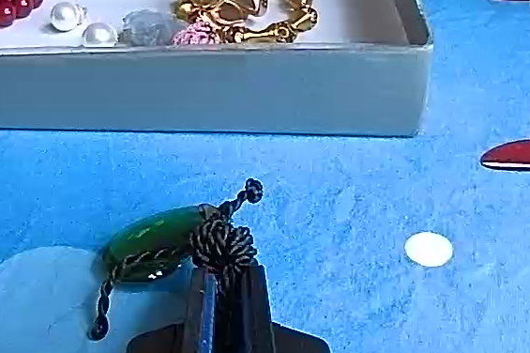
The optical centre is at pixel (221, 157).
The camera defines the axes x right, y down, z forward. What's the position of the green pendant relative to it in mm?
-15, 20, 145
